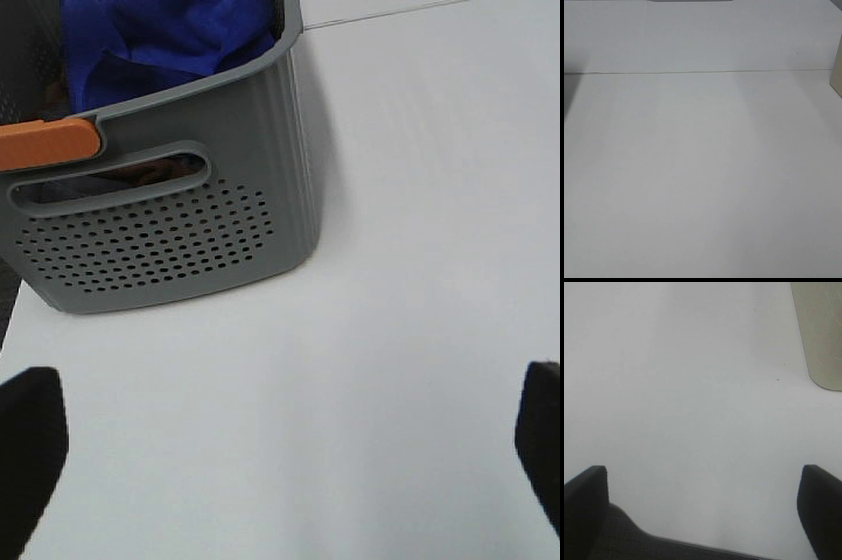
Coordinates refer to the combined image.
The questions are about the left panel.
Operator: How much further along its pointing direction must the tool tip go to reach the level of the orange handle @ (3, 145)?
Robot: 20.9 centimetres
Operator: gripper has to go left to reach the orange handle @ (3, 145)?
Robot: yes
